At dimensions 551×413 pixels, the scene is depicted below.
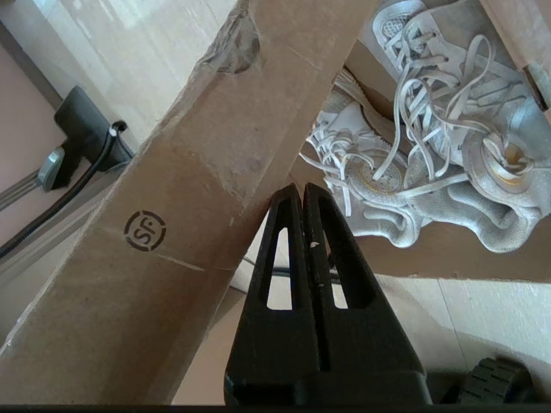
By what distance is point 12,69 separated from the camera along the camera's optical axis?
120.5cm

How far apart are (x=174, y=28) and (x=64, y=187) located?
0.990m

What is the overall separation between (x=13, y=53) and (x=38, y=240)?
622 millimetres

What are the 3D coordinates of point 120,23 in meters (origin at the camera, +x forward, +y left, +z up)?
(0.683, 0.289, 0.341)

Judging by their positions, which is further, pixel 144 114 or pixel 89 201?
pixel 89 201

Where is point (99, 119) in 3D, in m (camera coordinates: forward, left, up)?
(1.121, 0.538, 0.268)

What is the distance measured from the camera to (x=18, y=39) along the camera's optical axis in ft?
3.821

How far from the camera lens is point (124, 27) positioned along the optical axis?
68.0 cm

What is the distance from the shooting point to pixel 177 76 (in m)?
0.676

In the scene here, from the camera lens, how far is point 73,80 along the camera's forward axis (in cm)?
106.9

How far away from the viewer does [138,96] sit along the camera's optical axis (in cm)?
84.5

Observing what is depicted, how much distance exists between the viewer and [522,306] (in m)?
0.489

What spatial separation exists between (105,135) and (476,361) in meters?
1.133

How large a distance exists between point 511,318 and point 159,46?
702mm

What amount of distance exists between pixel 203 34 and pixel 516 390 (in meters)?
0.707

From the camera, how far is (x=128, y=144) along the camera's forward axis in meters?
1.115

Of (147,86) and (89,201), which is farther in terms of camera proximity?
(89,201)

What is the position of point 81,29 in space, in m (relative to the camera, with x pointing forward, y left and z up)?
(0.809, 0.430, 0.392)

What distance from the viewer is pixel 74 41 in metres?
0.879

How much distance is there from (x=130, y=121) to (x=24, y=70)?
56.4cm
